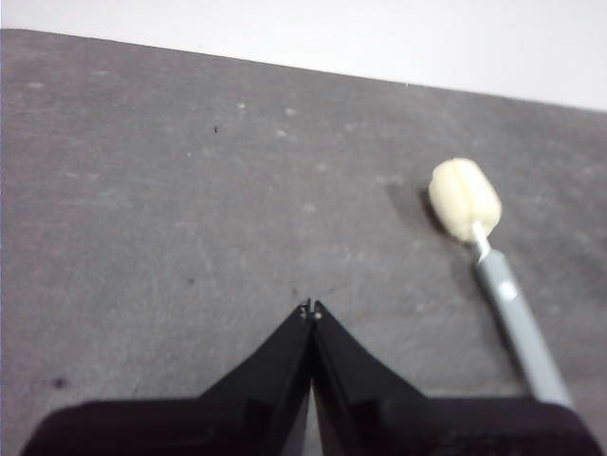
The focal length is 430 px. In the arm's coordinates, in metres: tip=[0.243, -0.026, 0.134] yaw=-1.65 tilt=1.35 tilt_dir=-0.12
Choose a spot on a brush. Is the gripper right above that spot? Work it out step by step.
Brush: at (488, 281)
Spot straight below the gripper: below the picture
Gap right in the picture ≈ 0.162 m
Gap up in the picture ≈ 0.166 m
Picture right, in the arm's axes = (cos(yaw), sin(yaw)) = (cos(-1.65), sin(-1.65)) = (-0.079, -0.997)
Picture up, in the arm's axes = (-sin(yaw), cos(yaw)) = (0.997, -0.079)
Move = gap right × picture right + gap up × picture up = 0.162 × (-0.079, -0.997) + 0.166 × (0.997, -0.079) = (0.153, -0.175) m
Target = tip + move = (0.243, -0.026) + (0.153, -0.175) = (0.396, -0.201) m
Distance to move = √(0.153² + (-0.175)²) = 0.232 m
Lined up (within 0.02 m)? 0.232 ≥ 0.02, so no
